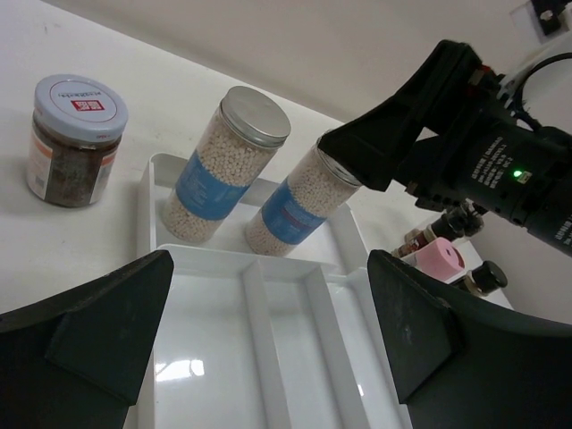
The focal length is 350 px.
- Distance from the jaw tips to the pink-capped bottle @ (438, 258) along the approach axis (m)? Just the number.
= 0.137
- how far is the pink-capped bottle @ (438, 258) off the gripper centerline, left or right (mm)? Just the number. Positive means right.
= +188
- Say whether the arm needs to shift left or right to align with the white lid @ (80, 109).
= left
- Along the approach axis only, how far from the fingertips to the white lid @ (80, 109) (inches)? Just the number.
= 5.4
